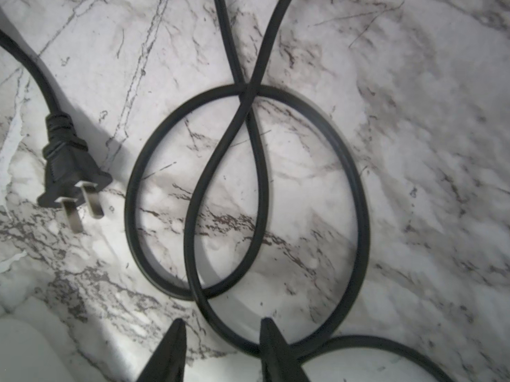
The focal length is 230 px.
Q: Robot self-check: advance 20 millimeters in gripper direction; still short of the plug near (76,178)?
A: yes
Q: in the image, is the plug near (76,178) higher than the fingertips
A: yes
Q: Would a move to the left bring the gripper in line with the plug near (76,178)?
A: yes
